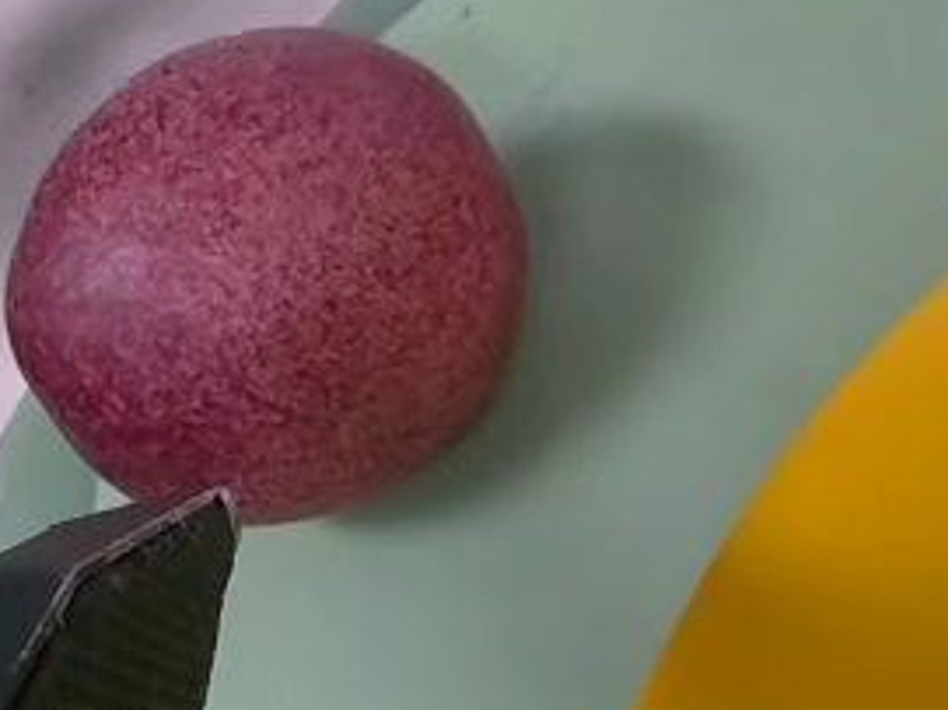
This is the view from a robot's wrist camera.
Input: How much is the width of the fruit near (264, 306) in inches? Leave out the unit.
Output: 2.4
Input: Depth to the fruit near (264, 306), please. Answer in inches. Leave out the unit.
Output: 6.1
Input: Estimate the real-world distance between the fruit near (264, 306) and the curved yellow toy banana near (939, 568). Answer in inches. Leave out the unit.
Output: 3.1
